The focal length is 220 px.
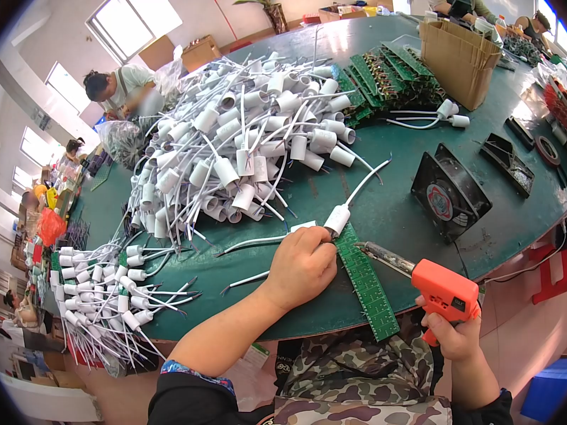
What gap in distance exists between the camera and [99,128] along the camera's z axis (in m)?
0.587

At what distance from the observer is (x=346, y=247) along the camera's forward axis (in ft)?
1.081

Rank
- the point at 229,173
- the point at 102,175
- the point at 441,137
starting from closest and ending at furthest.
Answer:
the point at 229,173
the point at 441,137
the point at 102,175

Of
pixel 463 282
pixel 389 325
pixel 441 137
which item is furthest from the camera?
pixel 441 137

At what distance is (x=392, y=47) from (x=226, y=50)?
360.8 cm

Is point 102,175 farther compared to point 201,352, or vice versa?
point 102,175

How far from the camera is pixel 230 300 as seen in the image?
14.52 inches

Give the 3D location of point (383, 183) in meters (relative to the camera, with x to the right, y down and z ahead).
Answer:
(0.182, -0.053, 0.368)

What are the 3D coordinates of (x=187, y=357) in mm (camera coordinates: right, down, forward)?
(-149, 222, 255)

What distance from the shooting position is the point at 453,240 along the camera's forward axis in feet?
0.875

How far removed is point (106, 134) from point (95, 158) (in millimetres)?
494

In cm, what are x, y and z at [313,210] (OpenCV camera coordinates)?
(5.3, -0.4, 38.6)

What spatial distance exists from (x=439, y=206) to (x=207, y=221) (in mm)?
442

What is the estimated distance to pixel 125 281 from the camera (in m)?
0.400

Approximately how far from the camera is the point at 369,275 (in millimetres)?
301

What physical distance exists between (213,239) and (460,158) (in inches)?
21.80

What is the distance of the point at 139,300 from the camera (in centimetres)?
39.2

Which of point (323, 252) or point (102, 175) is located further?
point (102, 175)

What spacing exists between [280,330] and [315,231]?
0.576 feet

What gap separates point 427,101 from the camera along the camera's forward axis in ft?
1.246

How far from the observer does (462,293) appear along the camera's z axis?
14.8cm

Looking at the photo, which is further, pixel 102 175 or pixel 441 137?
pixel 102 175

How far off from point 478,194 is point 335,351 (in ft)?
1.248
